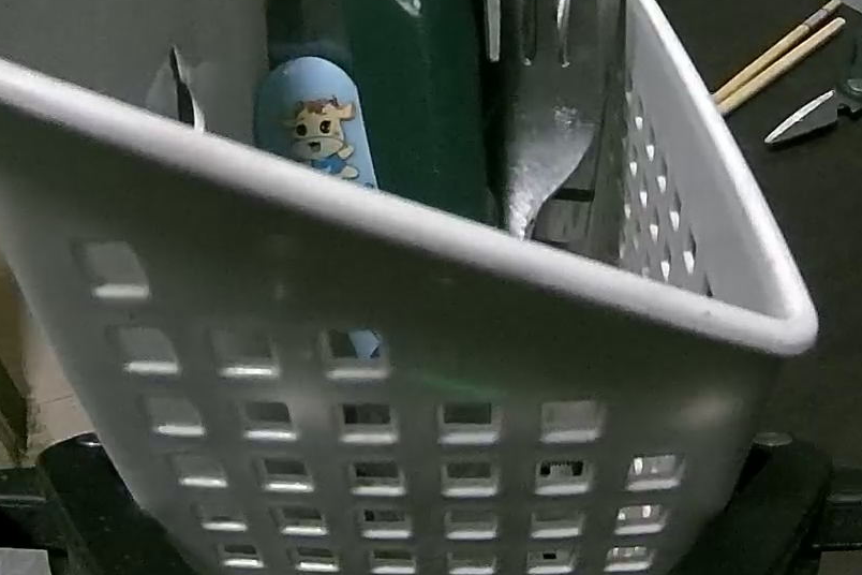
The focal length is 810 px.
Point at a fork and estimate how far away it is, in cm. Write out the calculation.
Pixel: (551, 47)
Edge pixels: (498, 22), (597, 24)
Span in pixels = √((597 − 498)² + (24 − 22)²) = 99 px
Real span ≈ 1.5 cm
Distance from the camera = focal length × real span ÷ span in pixels = 810 × 1.5 ÷ 99 = 12.3 cm
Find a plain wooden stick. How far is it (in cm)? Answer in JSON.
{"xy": [801, 52], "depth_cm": 42.9}
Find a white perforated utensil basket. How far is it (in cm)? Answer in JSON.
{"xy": [551, 415], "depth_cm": 6.8}
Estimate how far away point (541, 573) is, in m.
0.09
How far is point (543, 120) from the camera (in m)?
0.12
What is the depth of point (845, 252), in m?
0.29
